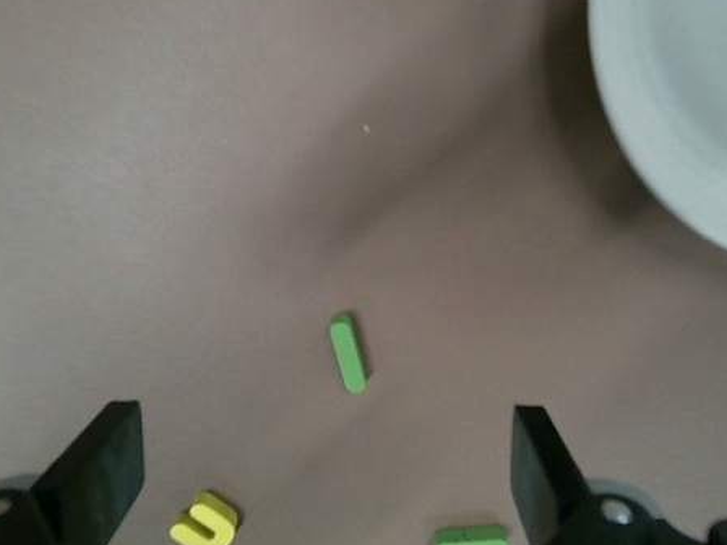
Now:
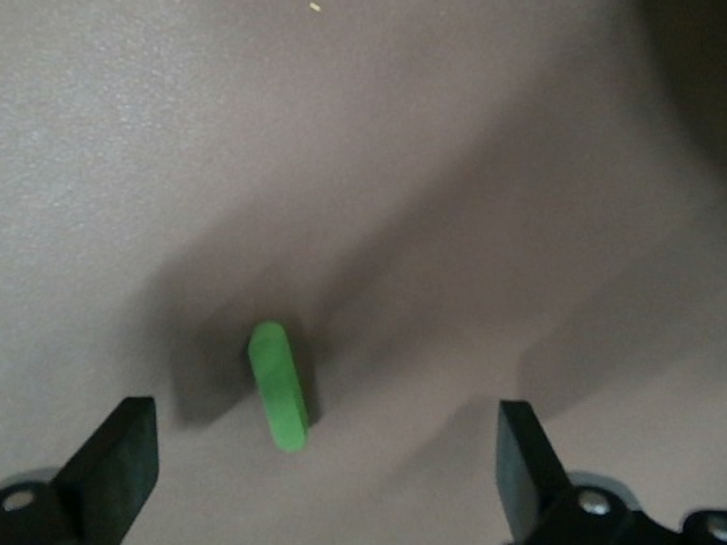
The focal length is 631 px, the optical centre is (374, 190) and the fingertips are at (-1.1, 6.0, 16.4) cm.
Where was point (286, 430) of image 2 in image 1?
[353, 380]
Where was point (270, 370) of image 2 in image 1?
[343, 342]
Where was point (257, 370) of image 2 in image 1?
[335, 342]
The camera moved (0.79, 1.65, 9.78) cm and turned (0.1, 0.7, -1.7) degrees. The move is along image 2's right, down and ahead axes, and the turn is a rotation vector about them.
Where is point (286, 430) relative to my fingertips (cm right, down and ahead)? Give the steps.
In image 1: (353, 380)
Lens distortion: small
Corrected for the turn = (353, 380) rotated by (-0.1, -0.7, 1.7) degrees = (340, 380)
Parallax in x = 340 - 286 = 54 px
Pixels from centre = 340 - 374 = -34 px
Depth = (focal length × move right - pixels from centre × move ahead) / parallax = (631 × 0.79 - (-34) × 9.78) / 54 = (498.49 - (-332.52)) / 54 = 831.01 / 54 = 15.4 cm
Right of the camera = (x - centre x) × depth / focal length = (286 - 374) × 15.4 / 631 = -2.1 cm
Down from the camera = (y - centre y) × depth / focal length = (430 - 190) × 15.4 / 631 = 5.9 cm
Offset = (right, down, depth) - fingertips = (-2.1, 5.9, 15.4) - (-1.1, 6.0, 16.4) = (-1.0, -0.1, -1.0) cm
Between the fingers? yes
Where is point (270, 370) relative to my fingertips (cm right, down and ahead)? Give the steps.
In image 1: (343, 342)
Lens distortion: small
Corrected for the turn = (343, 342) rotated by (-0.1, -0.7, 1.7) degrees = (331, 342)
Parallax in x = 331 - 270 = 61 px
Pixels from centre = 331 - 374 = -43 px
Depth = (focal length × move right - pixels from centre × move ahead) / parallax = (631 × 0.79 - (-43) × 9.78) / 61 = (498.49 - (-420.54)) / 61 = 919.03 / 61 = 15.1 cm
Right of the camera = (x - centre x) × depth / focal length = (270 - 374) × 15.1 / 631 = -2.5 cm
Down from the camera = (y - centre y) × depth / focal length = (370 - 190) × 15.1 / 631 = 4.3 cm
Offset = (right, down, depth) - fingertips = (-2.5, 4.3, 15.1) - (-1.1, 6.0, 16.4) = (-1.4, -1.7, -1.3) cm
Between the fingers? maybe
